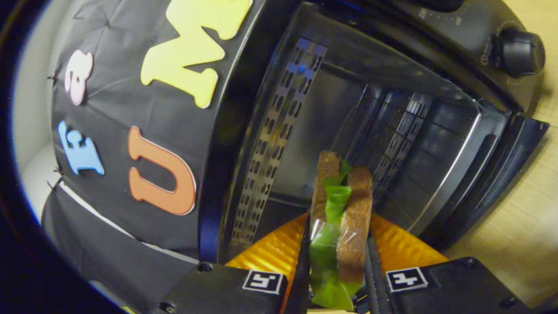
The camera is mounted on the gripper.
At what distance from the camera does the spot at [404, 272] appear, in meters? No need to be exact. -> 0.06 meters
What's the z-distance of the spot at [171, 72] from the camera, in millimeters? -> 520 millimeters
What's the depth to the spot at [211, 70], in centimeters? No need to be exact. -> 51 centimeters
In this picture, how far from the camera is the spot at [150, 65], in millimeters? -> 514 millimeters
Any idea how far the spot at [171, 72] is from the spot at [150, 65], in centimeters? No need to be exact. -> 9 centimeters
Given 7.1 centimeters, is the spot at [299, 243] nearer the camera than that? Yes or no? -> No
